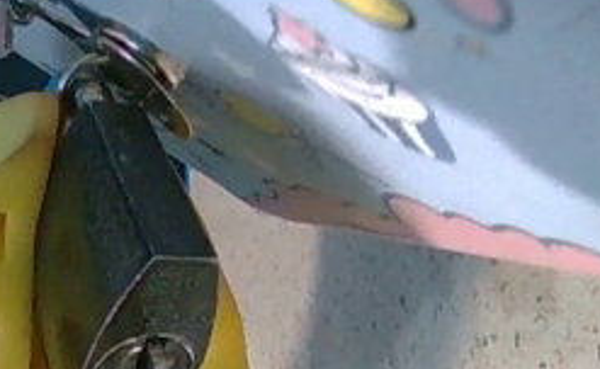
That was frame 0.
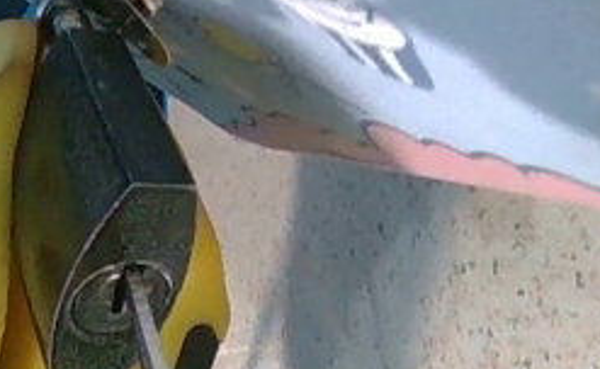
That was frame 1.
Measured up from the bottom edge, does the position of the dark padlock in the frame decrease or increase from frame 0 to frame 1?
increase
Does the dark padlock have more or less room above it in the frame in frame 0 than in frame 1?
more
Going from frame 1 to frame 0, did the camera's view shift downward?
no
